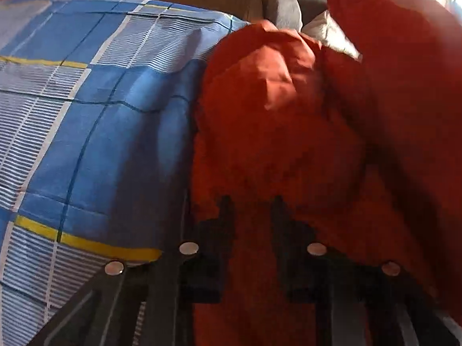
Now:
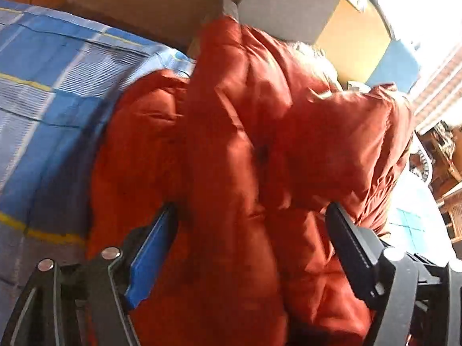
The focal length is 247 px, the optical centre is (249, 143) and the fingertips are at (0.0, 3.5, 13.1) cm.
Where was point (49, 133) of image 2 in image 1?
[84, 112]
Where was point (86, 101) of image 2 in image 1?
[129, 72]
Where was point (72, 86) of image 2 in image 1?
[112, 59]
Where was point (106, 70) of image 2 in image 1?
[152, 37]
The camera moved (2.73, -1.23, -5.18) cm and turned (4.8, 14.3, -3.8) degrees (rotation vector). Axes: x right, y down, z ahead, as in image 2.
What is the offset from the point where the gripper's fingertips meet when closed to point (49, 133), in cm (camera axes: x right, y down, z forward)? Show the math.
Match in image 1: (84, 112)
Lens distortion: too large to triangulate
Estimated depth ≈ 18.2 cm
Right of the camera ≈ -19.7 cm
Down from the camera ≈ -1.0 cm
From the fingertips = (right, down, depth) − fingertips = (-19.7, -1.0, 18.2) − (0.0, 3.5, 13.1) = (-19.7, -4.5, 5.1) cm
If I closed now, would that point be between the fingertips? no
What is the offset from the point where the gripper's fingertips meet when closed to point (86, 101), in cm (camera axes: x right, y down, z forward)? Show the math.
Match in image 1: (129, 72)
Lens distortion: too large to triangulate
Estimated depth ≈ 22.8 cm
Right of the camera ≈ -18.3 cm
Down from the camera ≈ -4.7 cm
From the fingertips = (right, down, depth) − fingertips = (-18.3, -4.7, 22.8) − (0.0, 3.5, 13.1) = (-18.3, -8.2, 9.7) cm
If I closed now, would that point be between the fingertips? no
